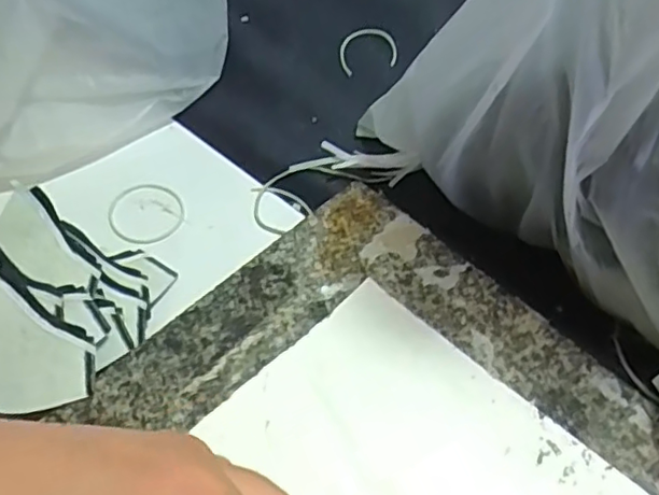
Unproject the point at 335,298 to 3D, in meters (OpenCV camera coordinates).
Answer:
(0.003, 0.028, 0.355)

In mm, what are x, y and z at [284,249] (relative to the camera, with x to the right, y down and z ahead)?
(-26, 1, 371)

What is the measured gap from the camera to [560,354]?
13.40 inches

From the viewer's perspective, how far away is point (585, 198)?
1.052 ft

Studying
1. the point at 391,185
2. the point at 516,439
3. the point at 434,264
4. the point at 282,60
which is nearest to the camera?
the point at 516,439

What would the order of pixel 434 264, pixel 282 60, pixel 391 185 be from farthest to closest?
pixel 282 60 > pixel 391 185 > pixel 434 264

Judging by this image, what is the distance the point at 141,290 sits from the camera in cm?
37.7

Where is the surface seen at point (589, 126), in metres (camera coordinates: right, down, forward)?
(0.121, -0.056, 0.301)

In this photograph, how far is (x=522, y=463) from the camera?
1.004ft

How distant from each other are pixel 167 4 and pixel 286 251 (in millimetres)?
198

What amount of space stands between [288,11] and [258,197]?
217 millimetres

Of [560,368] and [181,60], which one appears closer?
[560,368]

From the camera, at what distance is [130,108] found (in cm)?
44.8

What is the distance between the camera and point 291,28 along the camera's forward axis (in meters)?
0.54

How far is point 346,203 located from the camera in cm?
38.9

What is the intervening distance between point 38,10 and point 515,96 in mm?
273

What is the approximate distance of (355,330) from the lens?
0.34 m

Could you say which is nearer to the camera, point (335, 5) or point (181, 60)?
point (181, 60)

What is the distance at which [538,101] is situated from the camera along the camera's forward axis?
31.4 centimetres

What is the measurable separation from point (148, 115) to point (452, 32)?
231mm

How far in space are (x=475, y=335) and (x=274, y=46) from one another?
0.30 meters

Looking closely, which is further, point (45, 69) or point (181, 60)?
point (181, 60)

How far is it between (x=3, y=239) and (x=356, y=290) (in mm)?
201
